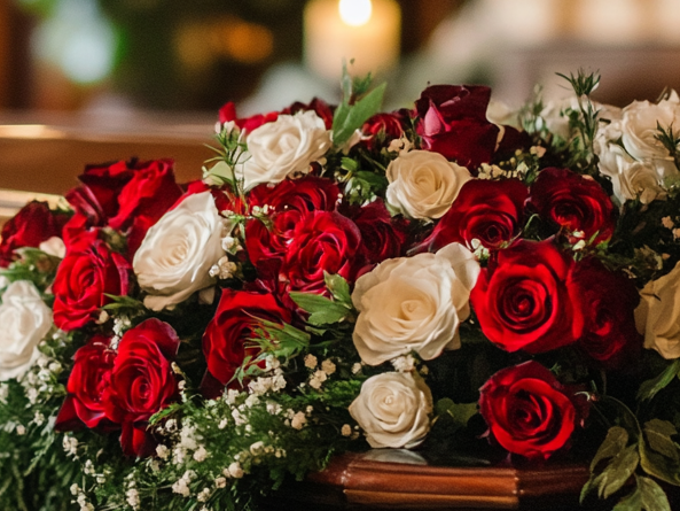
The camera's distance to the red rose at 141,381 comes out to 1144 mm.
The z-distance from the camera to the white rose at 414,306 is 1090 mm.
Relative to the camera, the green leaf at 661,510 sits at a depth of 1055 mm.
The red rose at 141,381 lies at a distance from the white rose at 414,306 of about 149 mm.
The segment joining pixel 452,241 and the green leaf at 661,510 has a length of 170 mm.
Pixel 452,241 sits 1119 mm from the camera.
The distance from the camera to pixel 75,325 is 1175 mm.
